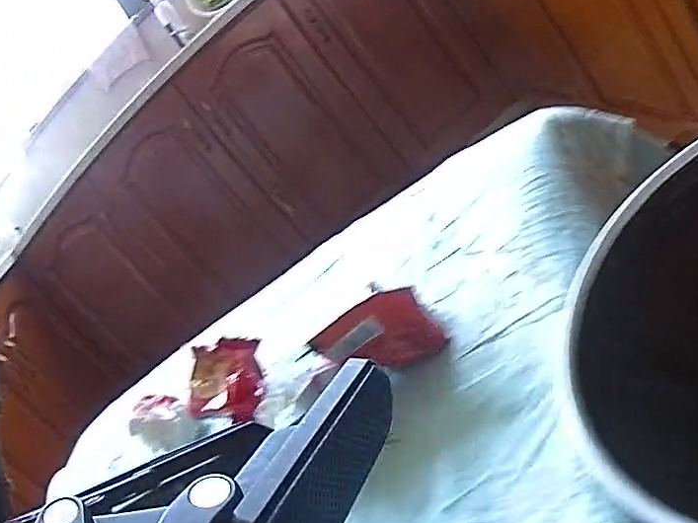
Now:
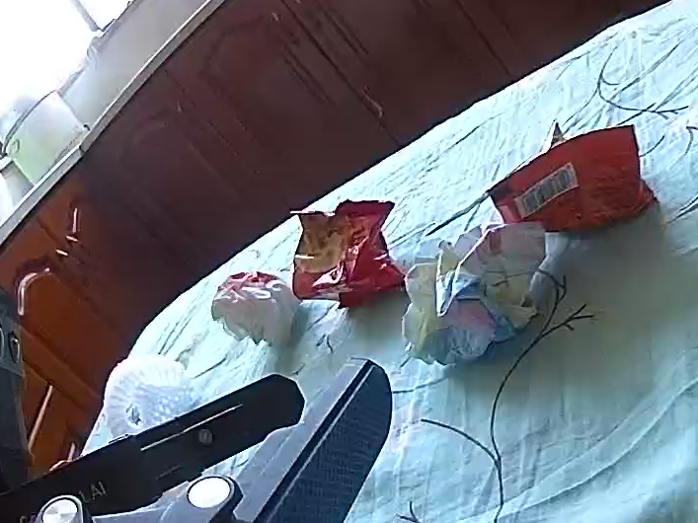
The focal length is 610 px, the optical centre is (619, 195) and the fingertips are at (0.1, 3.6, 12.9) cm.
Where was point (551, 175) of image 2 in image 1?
[357, 327]
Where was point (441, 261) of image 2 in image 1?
[283, 398]
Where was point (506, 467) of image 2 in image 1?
out of view
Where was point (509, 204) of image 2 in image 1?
[324, 353]
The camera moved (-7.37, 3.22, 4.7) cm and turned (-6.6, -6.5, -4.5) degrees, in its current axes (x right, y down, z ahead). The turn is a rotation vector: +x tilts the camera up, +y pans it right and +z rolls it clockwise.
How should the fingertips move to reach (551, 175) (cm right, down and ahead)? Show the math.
Match in image 1: (357, 327)
Lens distortion: too large to triangulate
Estimated depth: about 25.1 cm
Right of the camera = (x - centre x) * depth / focal length = (551 - 619) * 25.1 / 610 = -2.8 cm
Down from the camera = (y - centre y) * depth / focal length = (175 - 195) * 25.1 / 610 = -0.8 cm
Offset = (right, down, depth) - fingertips = (-2.8, -0.8, 25.1) - (0.1, 3.6, 12.9) = (-2.9, -4.4, 12.2) cm
Would the fingertips close on that exact spot? no
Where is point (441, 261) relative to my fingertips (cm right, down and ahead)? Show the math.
Match in image 1: (283, 398)
Lens distortion: too large to triangulate
Estimated depth: about 24.6 cm
Right of the camera: about -7.4 cm
Down from the camera: about 2.8 cm
Offset = (right, down, depth) - fingertips = (-7.4, 2.8, 24.6) - (0.1, 3.6, 12.9) = (-7.5, -0.8, 11.7) cm
Would the fingertips close on that exact spot? no
